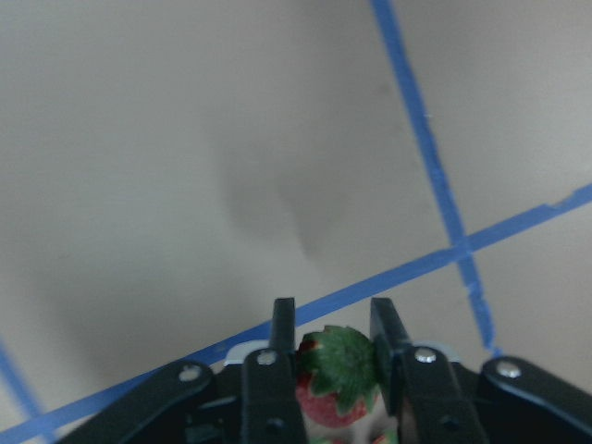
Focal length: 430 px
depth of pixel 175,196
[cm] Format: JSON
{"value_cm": 20.2}

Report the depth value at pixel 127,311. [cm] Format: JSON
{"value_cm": 21.0}

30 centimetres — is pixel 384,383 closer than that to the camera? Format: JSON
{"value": true}

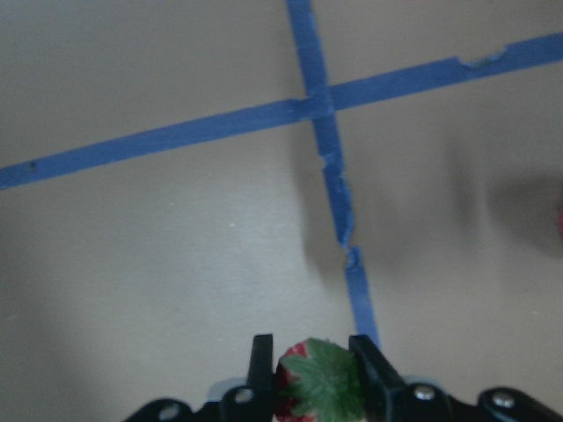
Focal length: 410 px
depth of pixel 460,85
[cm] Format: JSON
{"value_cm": 15.7}

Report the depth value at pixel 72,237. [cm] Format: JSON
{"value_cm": 20.3}

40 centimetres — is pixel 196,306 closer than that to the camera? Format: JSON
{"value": true}

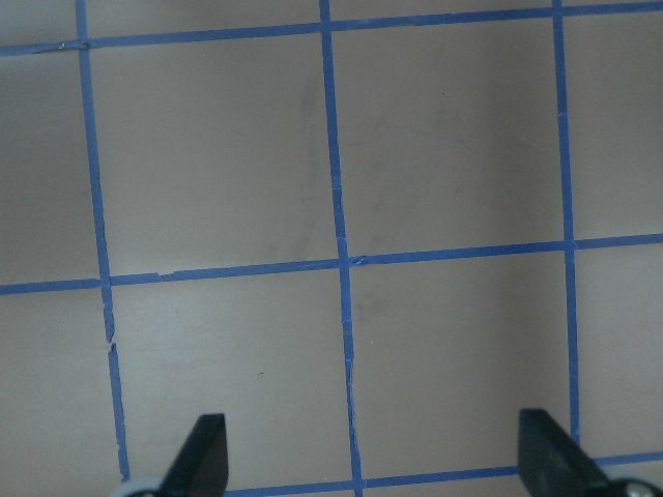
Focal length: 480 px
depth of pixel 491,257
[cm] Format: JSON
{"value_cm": 50.0}

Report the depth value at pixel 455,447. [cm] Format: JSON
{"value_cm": 51.0}

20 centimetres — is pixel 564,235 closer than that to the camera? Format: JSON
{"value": false}

